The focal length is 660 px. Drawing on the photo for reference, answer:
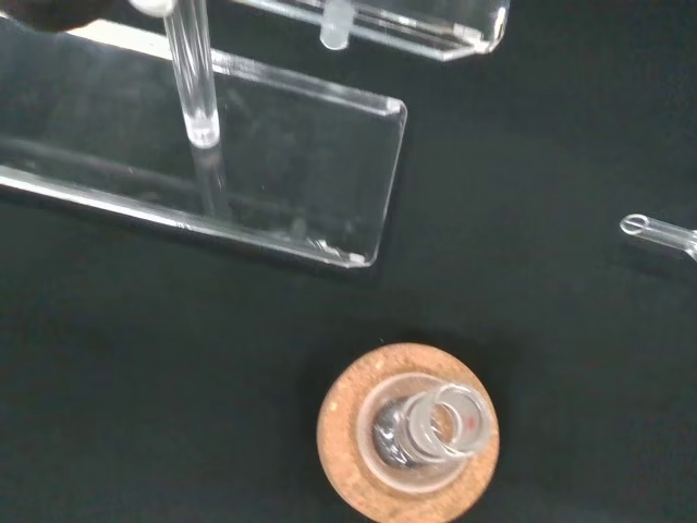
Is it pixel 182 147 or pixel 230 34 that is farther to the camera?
pixel 230 34

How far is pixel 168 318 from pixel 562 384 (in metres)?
0.193

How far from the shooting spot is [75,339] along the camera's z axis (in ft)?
0.993

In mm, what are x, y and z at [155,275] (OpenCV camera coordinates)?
(-93, 6, 316)

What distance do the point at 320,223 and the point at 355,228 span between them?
0.018 m

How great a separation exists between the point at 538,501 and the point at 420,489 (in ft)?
0.225

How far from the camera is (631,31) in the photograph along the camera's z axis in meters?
0.395

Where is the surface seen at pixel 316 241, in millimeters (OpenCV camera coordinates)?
(-18, -11, 331)

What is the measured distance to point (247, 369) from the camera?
30.9 centimetres

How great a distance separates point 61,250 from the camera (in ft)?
1.028

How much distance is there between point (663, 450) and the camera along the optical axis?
12.93 inches

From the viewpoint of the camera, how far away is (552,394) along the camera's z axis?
1.075 ft

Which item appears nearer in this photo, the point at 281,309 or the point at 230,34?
the point at 281,309

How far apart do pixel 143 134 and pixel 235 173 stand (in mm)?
49

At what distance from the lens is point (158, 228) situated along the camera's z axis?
1.057 ft

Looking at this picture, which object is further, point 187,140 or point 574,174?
point 574,174

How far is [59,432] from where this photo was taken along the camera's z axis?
0.291 metres
